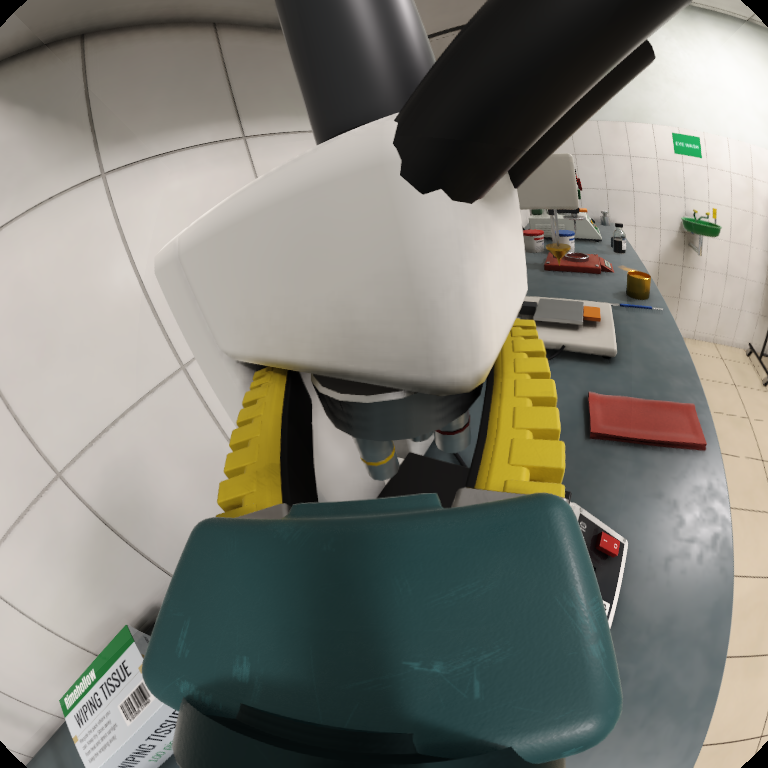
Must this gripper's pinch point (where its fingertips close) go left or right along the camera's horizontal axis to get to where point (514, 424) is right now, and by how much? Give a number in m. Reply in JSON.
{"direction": "right", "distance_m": 0.028}

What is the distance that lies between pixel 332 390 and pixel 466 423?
0.182 feet

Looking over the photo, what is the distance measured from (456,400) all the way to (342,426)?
1.62 inches

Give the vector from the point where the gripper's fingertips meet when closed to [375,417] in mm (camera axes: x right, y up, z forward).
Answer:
(-7, -18, -41)

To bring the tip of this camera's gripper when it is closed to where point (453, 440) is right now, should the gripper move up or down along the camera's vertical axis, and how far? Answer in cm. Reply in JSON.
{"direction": "down", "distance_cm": 3.0}

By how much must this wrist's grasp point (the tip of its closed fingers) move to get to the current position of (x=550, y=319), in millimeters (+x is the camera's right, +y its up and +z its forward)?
(345, 128, 451)

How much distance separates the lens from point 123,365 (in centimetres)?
25.8

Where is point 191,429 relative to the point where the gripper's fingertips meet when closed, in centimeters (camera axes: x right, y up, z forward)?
(-24.2, -6.4, 19.7)

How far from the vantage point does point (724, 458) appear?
871mm

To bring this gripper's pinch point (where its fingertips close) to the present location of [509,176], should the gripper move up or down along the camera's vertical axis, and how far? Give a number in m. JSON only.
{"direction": "up", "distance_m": 0.053}

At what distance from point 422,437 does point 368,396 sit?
0.078 m

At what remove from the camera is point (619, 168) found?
1.332 m

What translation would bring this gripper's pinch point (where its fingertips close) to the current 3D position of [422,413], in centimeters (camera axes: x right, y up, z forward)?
(0.8, -1.7, -4.2)

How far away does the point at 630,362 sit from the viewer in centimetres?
48.1

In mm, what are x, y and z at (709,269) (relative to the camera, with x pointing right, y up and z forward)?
(2312, 813, 1273)

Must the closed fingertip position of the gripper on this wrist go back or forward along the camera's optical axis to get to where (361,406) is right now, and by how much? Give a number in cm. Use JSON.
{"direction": "back", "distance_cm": 4.2}

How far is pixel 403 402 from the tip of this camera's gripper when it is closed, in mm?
47

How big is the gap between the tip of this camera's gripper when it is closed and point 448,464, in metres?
0.154

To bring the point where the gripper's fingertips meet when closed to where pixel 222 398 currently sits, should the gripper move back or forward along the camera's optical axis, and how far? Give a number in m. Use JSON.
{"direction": "forward", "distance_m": 0.032}

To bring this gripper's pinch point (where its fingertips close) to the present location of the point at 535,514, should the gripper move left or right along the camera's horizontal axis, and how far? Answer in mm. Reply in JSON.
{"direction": "right", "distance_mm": 19}
